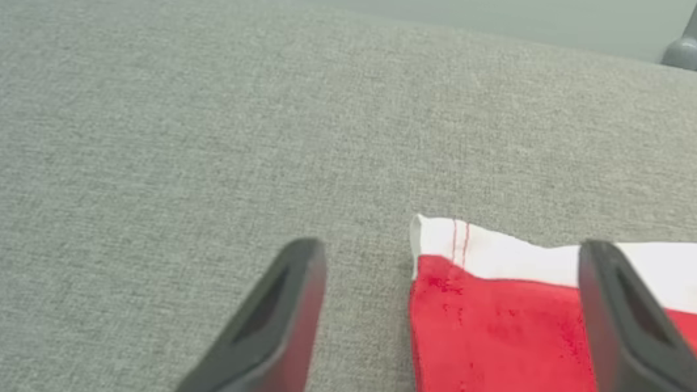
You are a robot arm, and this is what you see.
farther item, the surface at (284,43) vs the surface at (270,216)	The surface at (284,43).
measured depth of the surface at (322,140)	0.254 m.
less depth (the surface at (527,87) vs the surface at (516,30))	The surface at (527,87).
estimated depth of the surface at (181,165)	0.238 m.
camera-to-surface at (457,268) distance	0.200 m.
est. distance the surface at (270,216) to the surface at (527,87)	0.151 m.
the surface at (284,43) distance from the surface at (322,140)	0.075 m.
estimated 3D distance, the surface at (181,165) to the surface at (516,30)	0.503 m.
